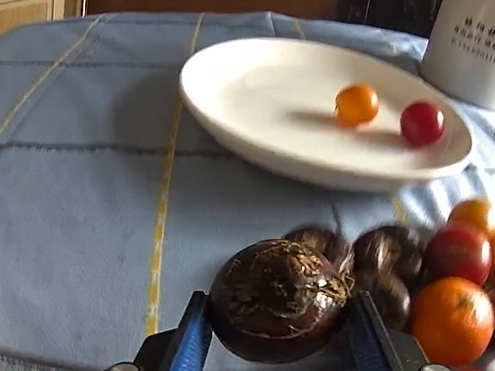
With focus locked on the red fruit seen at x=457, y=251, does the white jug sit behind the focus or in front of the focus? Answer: behind the focus
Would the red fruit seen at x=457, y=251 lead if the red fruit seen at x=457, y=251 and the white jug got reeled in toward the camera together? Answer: yes
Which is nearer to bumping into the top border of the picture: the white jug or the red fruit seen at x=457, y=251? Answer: the white jug
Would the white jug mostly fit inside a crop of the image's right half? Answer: yes
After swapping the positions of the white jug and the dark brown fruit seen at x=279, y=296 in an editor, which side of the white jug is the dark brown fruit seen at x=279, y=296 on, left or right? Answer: right
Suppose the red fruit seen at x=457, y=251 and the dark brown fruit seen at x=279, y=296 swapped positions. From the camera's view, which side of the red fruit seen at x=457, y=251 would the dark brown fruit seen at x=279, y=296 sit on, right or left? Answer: right
